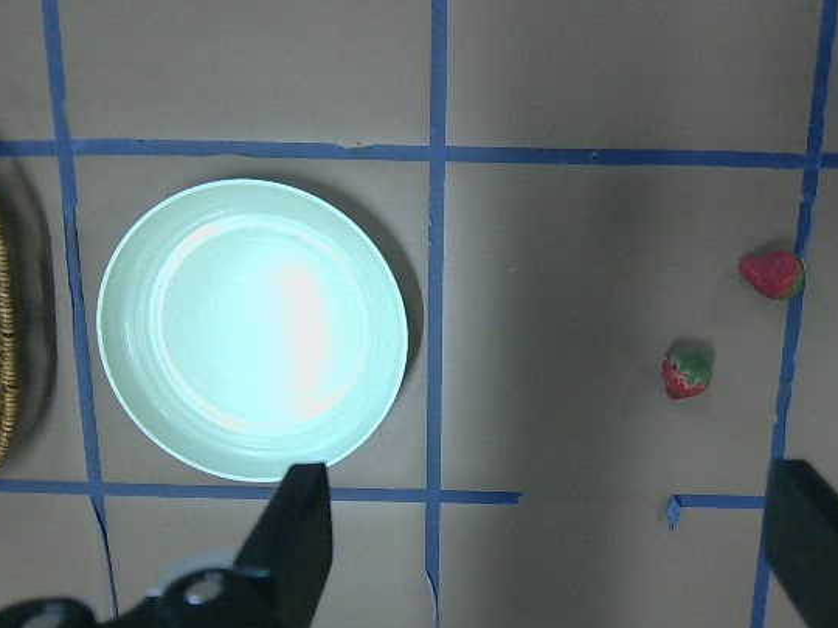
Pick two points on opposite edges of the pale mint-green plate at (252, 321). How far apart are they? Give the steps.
Physical span ≈ 19.8 cm
Edges: (106, 372), (396, 285)
Span in the image = √((396 − 106)² + (372 − 285)²) = 303 px
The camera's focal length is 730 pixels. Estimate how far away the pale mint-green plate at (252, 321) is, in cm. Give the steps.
Distance = focal length × physical span / span in the image = 730 × 19.8 / 303 = 47.7 cm
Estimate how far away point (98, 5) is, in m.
0.44
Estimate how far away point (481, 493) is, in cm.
51.2
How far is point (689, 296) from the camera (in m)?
0.48
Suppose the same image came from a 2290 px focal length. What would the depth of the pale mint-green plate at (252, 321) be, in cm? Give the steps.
Distance = focal length × physical span / span in the image = 2290 × 19.8 / 303 = 149.6 cm
